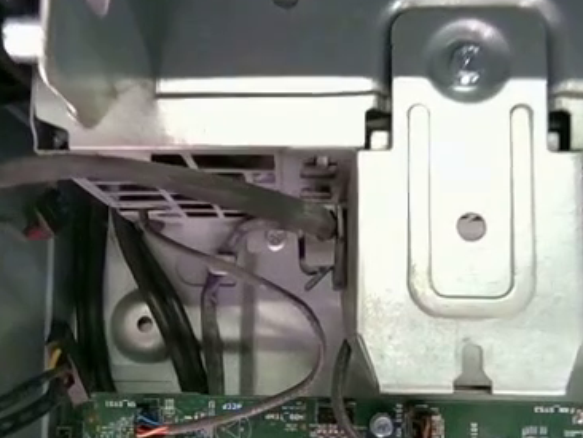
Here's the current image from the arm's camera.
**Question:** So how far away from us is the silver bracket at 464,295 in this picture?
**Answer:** It's about 13.3 cm away.

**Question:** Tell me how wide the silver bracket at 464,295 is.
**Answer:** I'd say 4.8 cm.

